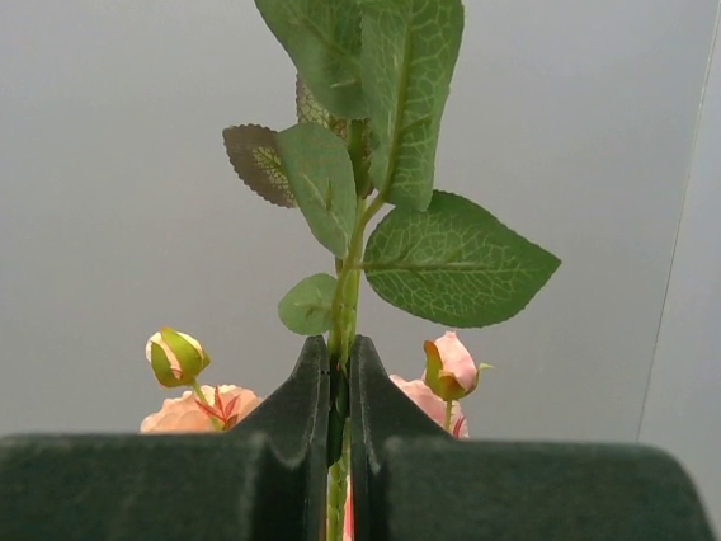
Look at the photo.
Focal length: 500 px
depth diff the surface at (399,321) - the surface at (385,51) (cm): 46.1
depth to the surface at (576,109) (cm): 51.9
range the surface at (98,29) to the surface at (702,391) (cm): 69.1
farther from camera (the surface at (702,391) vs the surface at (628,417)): surface at (628,417)
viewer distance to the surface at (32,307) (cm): 53.4
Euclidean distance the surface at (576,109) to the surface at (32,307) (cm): 61.9
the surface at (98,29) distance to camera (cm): 48.6
